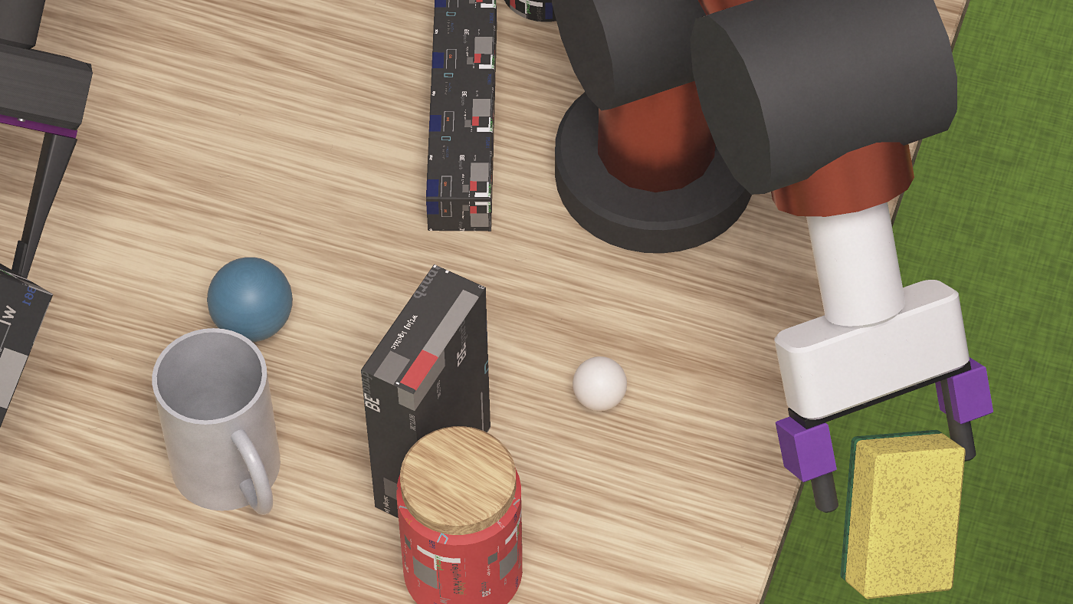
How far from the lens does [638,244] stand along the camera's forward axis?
1895 mm

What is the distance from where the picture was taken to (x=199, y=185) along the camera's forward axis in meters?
1.941

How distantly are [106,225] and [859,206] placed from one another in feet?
1.971

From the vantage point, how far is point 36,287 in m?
1.671

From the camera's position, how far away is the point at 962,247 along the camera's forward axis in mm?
2817

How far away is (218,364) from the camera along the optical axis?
1.775 metres

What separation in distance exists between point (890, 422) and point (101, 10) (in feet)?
3.265

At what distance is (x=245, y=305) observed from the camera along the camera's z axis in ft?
5.981

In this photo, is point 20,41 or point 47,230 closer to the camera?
point 20,41

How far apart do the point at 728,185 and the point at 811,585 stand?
31.17 inches

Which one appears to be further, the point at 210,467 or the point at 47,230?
the point at 47,230

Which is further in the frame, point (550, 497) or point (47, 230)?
point (47, 230)

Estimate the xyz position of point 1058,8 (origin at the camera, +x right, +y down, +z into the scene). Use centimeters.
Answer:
(56.3, -31.7, 299.6)

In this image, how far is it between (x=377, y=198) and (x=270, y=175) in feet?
0.256

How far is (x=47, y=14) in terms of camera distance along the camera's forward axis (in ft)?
6.660

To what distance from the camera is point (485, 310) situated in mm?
1712

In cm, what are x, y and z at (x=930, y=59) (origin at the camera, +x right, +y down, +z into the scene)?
(21.7, -13.4, 153.2)
